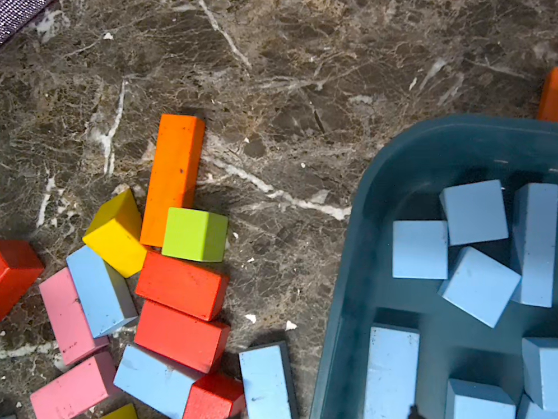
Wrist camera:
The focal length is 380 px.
teleop here, will the orange block @ (x=172, y=183) fit between the pads at 0.01 m open? Write 1 for yes and 0 for no. 0
